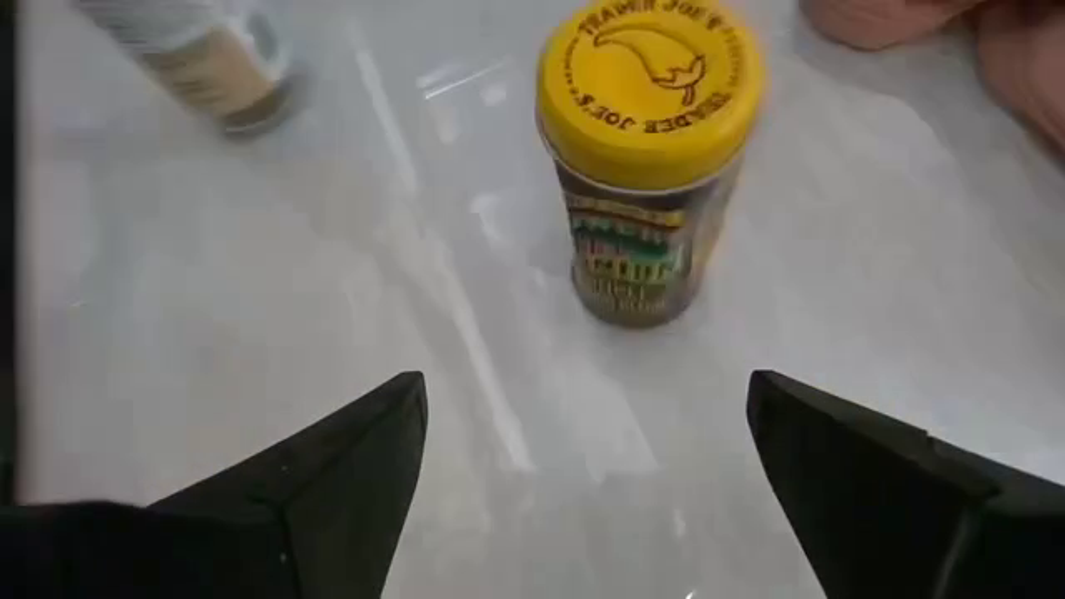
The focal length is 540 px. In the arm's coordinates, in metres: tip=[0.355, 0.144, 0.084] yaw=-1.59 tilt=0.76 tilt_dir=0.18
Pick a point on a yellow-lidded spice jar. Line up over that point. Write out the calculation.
Yellow-lidded spice jar: pixel (653, 80)
Spot straight below the gripper: (620, 447)
Offset right in the image ≈ 0.016 m
Offset up in the image ≈ 0.060 m
Image right, in the arm's axes = (cos(yaw), sin(yaw)) = (cos(-1.59), sin(-1.59)) = (-0.019, -1.000)
Image up, in the arm's axes = (-sin(yaw), cos(yaw)) = (1.000, -0.019)
Move = offset right * image right + offset up * image up = 0.016 * (-0.019, -1.000) + 0.060 * (1.000, -0.019) = (0.060, -0.017) m
Target = tip + move = (0.355, 0.144) + (0.060, -0.017) = (0.415, 0.127) m
Distance to move = sqrt(0.060^2 + (-0.017)^2) = 0.062 m
Lined up before moving (within 0.02 m)? 0.062 >= 0.02, so no
